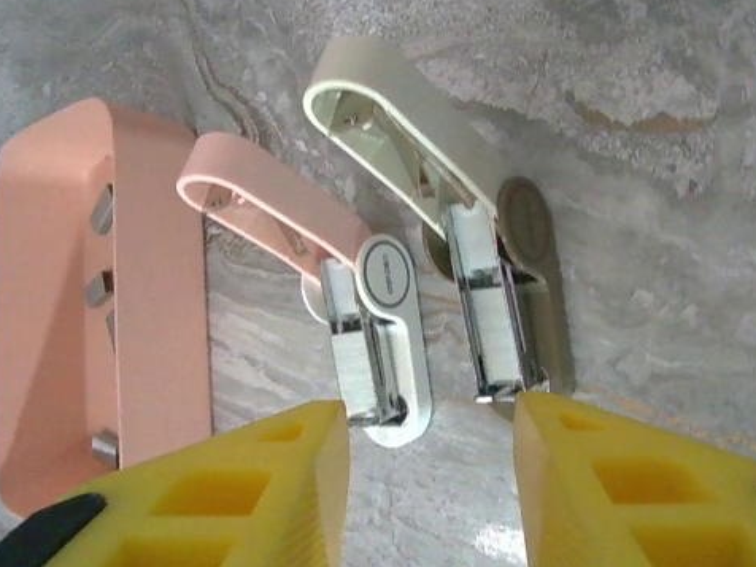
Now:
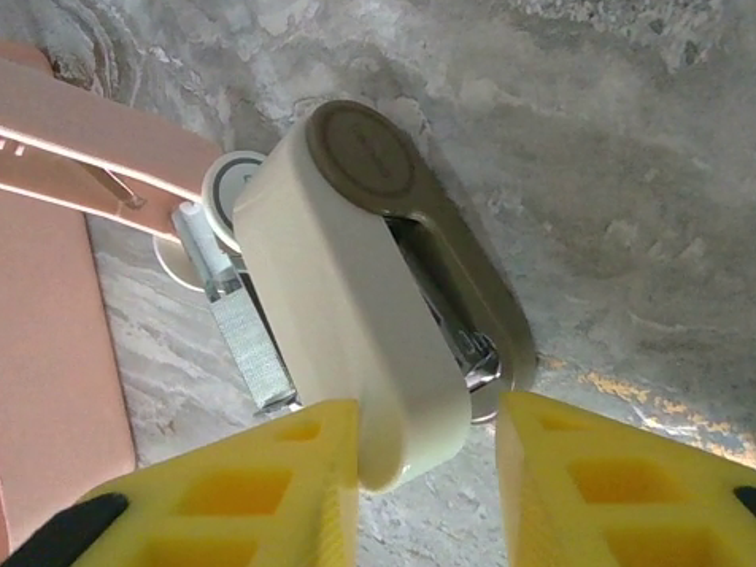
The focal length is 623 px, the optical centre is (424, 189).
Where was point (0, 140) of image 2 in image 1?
[228, 195]
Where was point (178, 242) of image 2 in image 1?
[319, 285]
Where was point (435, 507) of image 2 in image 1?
[487, 504]
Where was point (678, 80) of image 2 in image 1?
[684, 202]
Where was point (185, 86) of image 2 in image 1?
[318, 170]
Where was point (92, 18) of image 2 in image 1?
[244, 111]
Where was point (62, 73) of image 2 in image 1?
hidden
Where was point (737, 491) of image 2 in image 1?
on the gripper
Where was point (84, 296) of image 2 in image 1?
[196, 327]
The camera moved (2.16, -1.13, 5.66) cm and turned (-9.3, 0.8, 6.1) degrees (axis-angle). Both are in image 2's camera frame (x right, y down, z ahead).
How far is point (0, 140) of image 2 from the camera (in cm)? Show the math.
Same point in image 1: (228, 195)
Lens distortion: small
Corrected for the turn = (228, 195) rotated by (9.3, -0.8, -6.1) degrees = (213, 115)
Shift in x = 213 - 0 = 213 px
Pixels from centre = 213 - 424 = -211 px
Depth = (focal length × move right - pixels from centre × move ahead) / shift = (623 × 2.16 - (-211) × 5.66) / 213 = (1345.68 - (-1194.26)) / 213 = 2539.94 / 213 = 11.9 cm
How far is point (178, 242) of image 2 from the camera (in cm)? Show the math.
Same point in image 1: (319, 285)
Lens distortion: small
Corrected for the turn = (319, 285) rotated by (9.3, -0.8, -6.1) degrees = (317, 194)
Shift in x = 317 - 178 = 139 px
Pixels from centre = 317 - 424 = -107 px
Depth = (focal length × move right - pixels from centre × move ahead) / shift = (623 × 2.16 - (-107) × 5.66) / 139 = (1345.68 - (-605.62)) / 139 = 1951.3 / 139 = 14.0 cm
